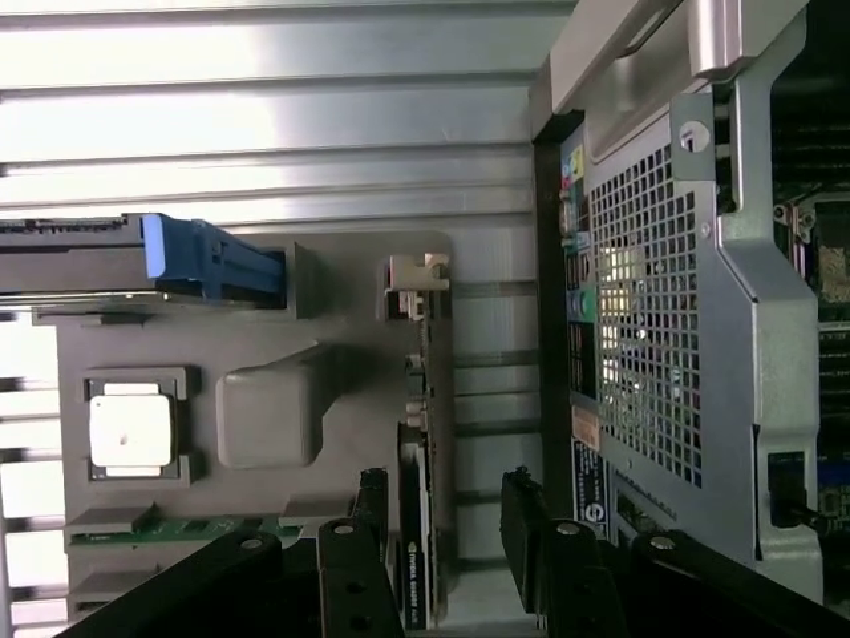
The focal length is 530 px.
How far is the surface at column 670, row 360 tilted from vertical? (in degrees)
0
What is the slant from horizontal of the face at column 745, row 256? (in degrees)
43
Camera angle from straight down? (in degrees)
2
